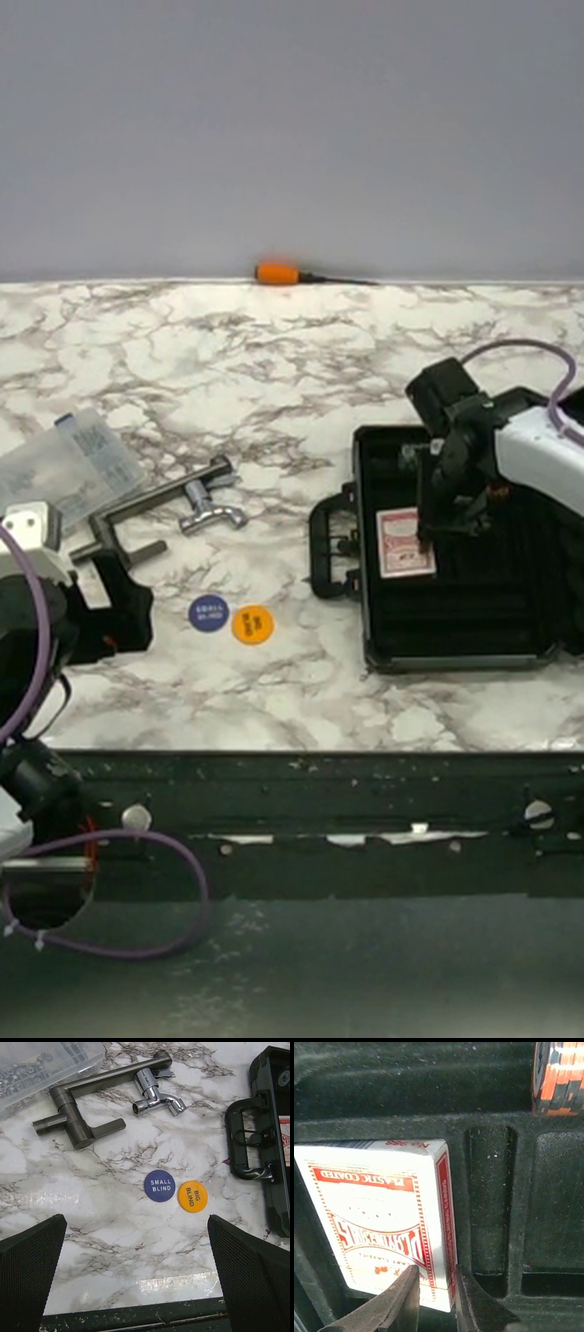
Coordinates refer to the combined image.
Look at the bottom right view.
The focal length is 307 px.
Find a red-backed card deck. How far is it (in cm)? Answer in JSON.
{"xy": [376, 1213], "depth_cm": 13.9}
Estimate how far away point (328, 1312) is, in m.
0.18
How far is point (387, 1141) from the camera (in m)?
0.12
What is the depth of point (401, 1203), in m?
0.13
